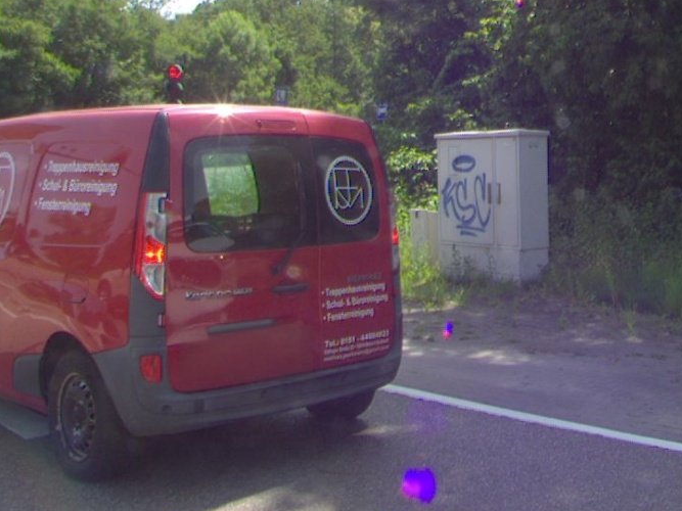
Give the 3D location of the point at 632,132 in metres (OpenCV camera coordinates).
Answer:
(4.00, -1.61, 13.34)

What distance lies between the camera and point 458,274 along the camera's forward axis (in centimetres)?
1127

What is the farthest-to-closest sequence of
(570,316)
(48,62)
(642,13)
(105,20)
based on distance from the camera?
(105,20) > (48,62) > (642,13) > (570,316)

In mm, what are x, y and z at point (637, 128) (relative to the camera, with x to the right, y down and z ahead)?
(3994, -1619, 13058)

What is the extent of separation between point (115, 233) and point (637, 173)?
9.16m

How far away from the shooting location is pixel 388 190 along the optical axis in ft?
18.6

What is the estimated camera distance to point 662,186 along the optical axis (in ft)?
40.5

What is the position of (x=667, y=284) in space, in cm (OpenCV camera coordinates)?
(323, 30, 969)

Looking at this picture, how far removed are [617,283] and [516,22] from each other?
6.39 meters

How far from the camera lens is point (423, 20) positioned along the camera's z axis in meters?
20.9

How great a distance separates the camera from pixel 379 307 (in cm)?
555

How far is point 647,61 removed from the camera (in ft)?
39.1

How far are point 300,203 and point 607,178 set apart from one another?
974 cm

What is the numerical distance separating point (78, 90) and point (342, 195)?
5354 cm

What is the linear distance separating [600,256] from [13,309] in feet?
23.0

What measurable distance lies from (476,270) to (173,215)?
6708 mm

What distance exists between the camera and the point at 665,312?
904 cm

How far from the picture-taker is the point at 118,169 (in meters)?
4.96

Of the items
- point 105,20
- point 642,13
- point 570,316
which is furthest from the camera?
point 105,20

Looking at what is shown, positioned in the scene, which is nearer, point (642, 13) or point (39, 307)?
point (39, 307)

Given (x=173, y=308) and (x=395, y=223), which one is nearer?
(x=173, y=308)

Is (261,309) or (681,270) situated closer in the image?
(261,309)

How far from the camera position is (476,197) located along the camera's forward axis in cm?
1105
